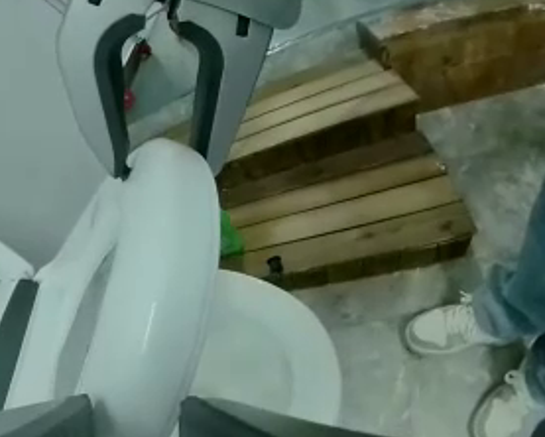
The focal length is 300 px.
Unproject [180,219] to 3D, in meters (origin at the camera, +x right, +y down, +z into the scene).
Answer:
(-0.039, 0.000, 0.125)

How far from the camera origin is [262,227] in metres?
0.84

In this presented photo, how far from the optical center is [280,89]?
1043mm

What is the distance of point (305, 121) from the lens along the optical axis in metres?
0.90

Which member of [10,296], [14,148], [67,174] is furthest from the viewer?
[67,174]

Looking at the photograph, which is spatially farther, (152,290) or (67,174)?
(67,174)

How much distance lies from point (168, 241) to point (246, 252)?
67.4 cm

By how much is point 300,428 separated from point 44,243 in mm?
787

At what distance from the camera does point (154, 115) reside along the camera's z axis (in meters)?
1.08

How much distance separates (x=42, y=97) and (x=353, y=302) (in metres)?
1.08

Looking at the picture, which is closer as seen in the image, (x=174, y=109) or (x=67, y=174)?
(x=67, y=174)

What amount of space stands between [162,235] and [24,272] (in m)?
0.48

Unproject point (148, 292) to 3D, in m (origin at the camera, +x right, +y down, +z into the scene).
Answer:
(-0.046, 0.029, 0.106)

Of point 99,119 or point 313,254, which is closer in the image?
point 99,119

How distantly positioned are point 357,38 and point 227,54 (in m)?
1.06

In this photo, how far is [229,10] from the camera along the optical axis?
130mm

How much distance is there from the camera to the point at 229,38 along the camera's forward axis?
13.7cm

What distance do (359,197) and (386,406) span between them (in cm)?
48.4

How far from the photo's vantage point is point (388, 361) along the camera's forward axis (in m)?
0.66

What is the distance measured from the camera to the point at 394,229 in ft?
2.43

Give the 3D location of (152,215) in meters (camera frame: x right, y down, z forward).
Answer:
(-0.051, -0.002, 0.123)

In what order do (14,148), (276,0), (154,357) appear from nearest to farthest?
(154,357) < (276,0) < (14,148)

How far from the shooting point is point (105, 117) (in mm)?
138
